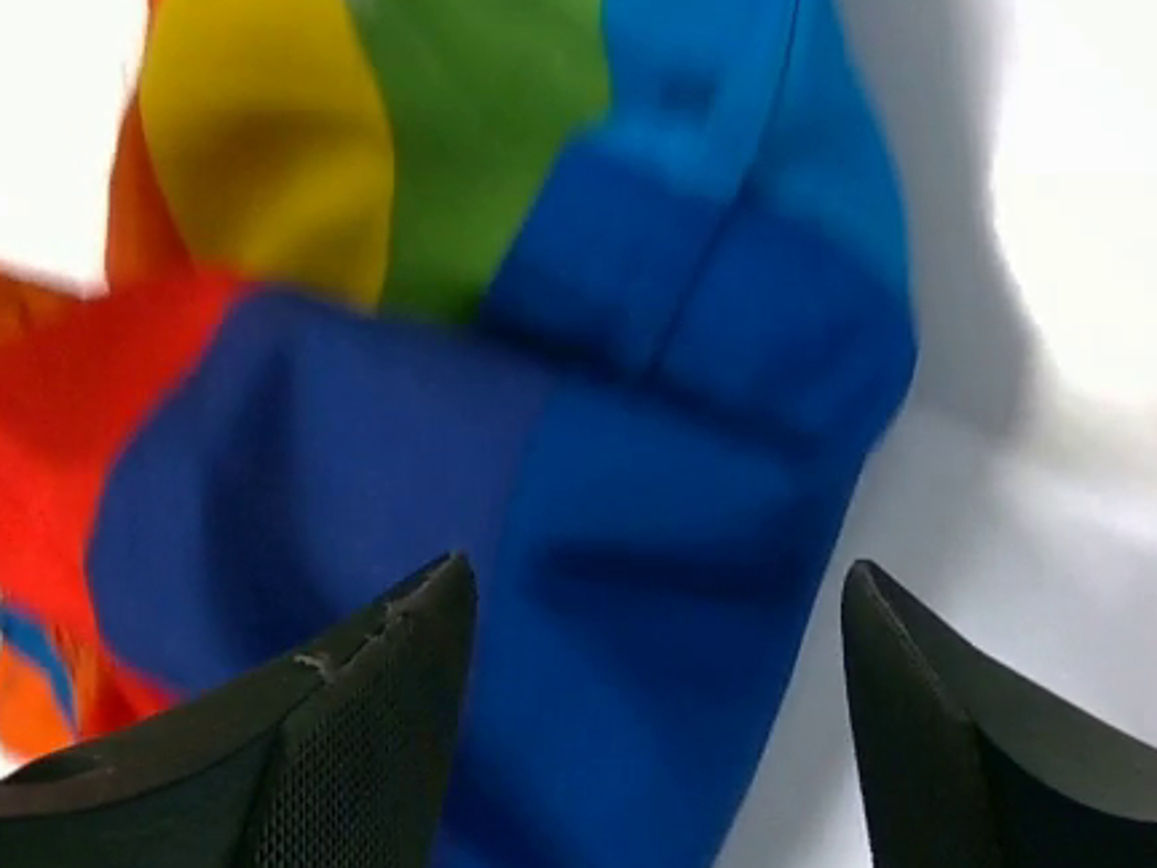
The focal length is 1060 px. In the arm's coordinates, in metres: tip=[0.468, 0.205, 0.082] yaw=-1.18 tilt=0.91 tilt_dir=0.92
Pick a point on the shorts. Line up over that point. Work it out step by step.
Shorts: at (593, 480)
Going straight down, the gripper lands at: (766, 540)
Offset right in the picture ≈ -0.021 m
Offset up in the picture ≈ 0.011 m
Picture right, in the arm's axes = (cos(yaw), sin(yaw)) = (cos(-1.18), sin(-1.18)) = (0.381, -0.925)
Picture up, in the arm's axes = (-sin(yaw), cos(yaw)) = (0.925, 0.381)
Move = offset right × picture right + offset up × picture up = -0.021 × (0.381, -0.925) + 0.011 × (0.925, 0.381) = (0.002, 0.024) m
Goal = tip + move = (0.468, 0.205) + (0.002, 0.024) = (0.470, 0.229) m
Length of the move = √(0.002² + 0.024²) = 0.024 m
Lined up to begin with (within 0.02 m)? 0.024 ≥ 0.02, so no
